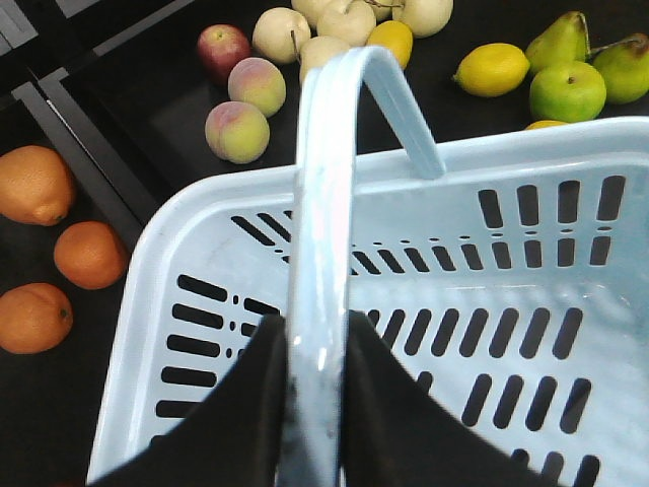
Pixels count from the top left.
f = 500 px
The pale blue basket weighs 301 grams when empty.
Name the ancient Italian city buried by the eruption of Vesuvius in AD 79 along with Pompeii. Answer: Herculaneum
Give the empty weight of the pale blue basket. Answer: 301 grams
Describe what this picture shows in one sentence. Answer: A pale blue plastic basket with slotted sides and a raised handle sits on a dark surface, with assorted fruit lying around it.
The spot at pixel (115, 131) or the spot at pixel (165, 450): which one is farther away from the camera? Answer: The spot at pixel (115, 131)
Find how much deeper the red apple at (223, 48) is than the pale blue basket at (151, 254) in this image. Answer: 16.2 in
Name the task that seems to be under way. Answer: Moving a basket by its handle
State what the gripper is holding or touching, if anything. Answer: The basket's pale blue handle
